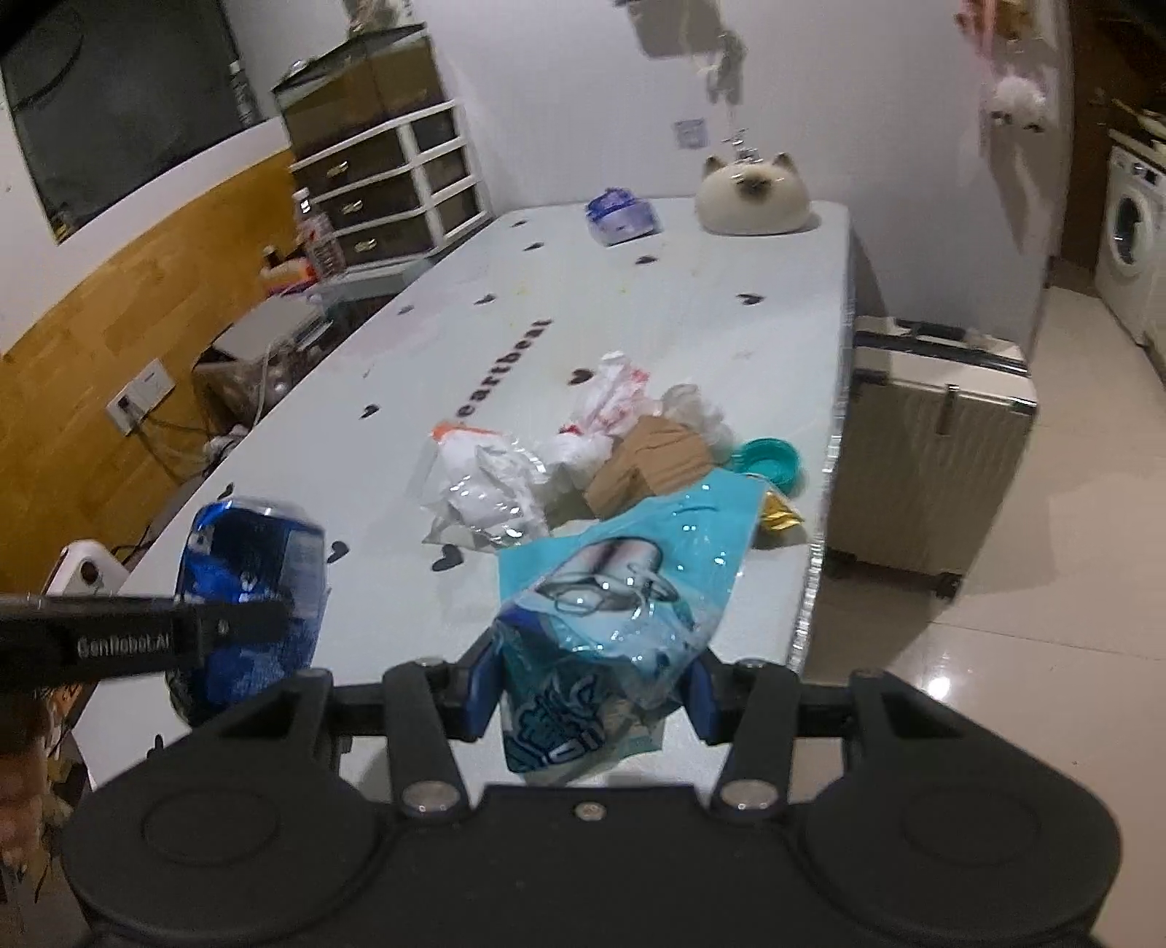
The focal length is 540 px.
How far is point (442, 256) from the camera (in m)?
0.963
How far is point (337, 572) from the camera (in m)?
0.417
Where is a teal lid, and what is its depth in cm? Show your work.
Location: (775, 459)
Opposite edges: (739, 447), (799, 473)
Size in the image = √((799 − 739)² + (473 − 447)²) = 65 px
Real size ≈ 4.8 cm
Depth = focal length × real size / size in the image = 540 × 4.8 / 65 = 39.9 cm
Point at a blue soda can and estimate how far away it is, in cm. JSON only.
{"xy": [248, 548], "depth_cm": 18.9}
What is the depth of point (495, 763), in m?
0.278
